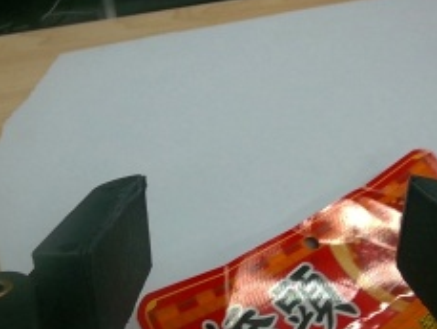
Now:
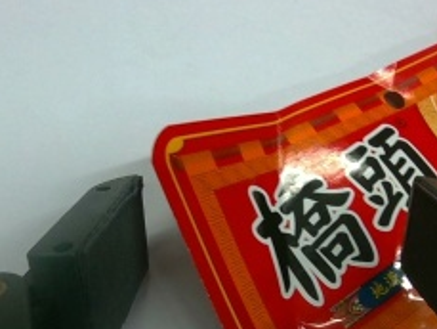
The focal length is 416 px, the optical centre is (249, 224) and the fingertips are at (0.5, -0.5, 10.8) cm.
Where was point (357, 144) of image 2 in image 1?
[282, 280]
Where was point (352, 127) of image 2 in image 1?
[278, 268]
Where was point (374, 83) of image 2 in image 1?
[297, 233]
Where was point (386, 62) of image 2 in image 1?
[312, 211]
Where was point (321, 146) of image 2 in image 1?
[255, 285]
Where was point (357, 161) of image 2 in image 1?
[281, 293]
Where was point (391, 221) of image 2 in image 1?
out of view
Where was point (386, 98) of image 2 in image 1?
[306, 242]
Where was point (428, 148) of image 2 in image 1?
[334, 276]
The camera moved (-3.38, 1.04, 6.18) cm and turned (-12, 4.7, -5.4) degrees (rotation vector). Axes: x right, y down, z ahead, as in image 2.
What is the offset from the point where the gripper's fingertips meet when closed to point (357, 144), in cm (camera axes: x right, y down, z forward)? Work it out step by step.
Same point in image 1: (282, 280)
Lens distortion: small
Corrected for the turn = (282, 280) rotated by (12, -4.7, 5.4) degrees = (246, 194)
Disparity in x = 246 - 357 = -111 px
Pixels from centre = 246 - 249 = -3 px
Depth = (focal length · move right - pixels from centre · move ahead) / disparity = (416 · (-3.38) - (-3) · 6.18) / (-111) = (-1406.08 - (-18.54)) / (-111) = -1387.54 / (-111) = 12.5 cm
Right of the camera = (x - centre x) · depth / focal length = (357 - 249) · 12.5 / 416 = 3.2 cm
Down from the camera = (y - centre y) · depth / focal length = (144 - 224) · 12.5 / 416 = -2.4 cm
Offset = (right, down, depth) - fingertips = (3.2, -2.4, 12.5) - (0.5, -0.5, 10.8) = (2.7, -1.9, 1.7) cm
Would the fingertips close on that exact spot? no
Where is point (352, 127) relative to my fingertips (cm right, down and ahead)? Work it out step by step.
Same point in image 1: (278, 268)
Lens distortion: small
Corrected for the turn = (278, 268) rotated by (12, -4.7, 5.4) degrees = (244, 182)
Disparity in x = 244 - 352 = -108 px
Pixels from centre = 244 - 249 = -5 px
Depth = (focal length · move right - pixels from centre · move ahead) / disparity = (416 · (-3.38) - (-5) · 6.18) / (-108) = (-1406.08 - (-30.9)) / (-108) = -1375.18 / (-108) = 12.7 cm
Right of the camera = (x - centre x) · depth / focal length = (352 - 249) · 12.7 / 416 = 3.1 cm
Down from the camera = (y - centre y) · depth / focal length = (127 - 224) · 12.7 / 416 = -3.0 cm
Offset = (right, down, depth) - fingertips = (3.1, -3.0, 12.7) - (0.5, -0.5, 10.8) = (2.6, -2.5, 1.9) cm
Would the fingertips close on that exact spot? no
